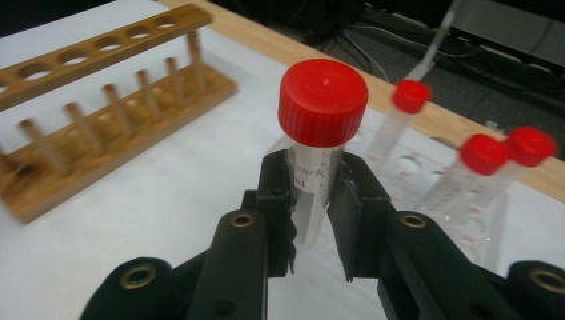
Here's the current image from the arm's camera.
Is it left or right that the wooden rack at x=67, y=158 needs to move in order to be horizontally centred in the image?
Answer: right
In the wrist camera image, does the red cap at x=324, y=95 need to be moved right or left to be at the wooden rack at x=67, y=158?
Answer: left
Does the red cap at x=324, y=95 span less than 30 mm in width? Write 1 for yes and 0 for no.
Answer: 1
The wooden rack at x=67, y=158 is the target. Does the red cap at x=324, y=95 need to go farther from the camera or closer to it to reach it? Answer with one word.
Answer: farther
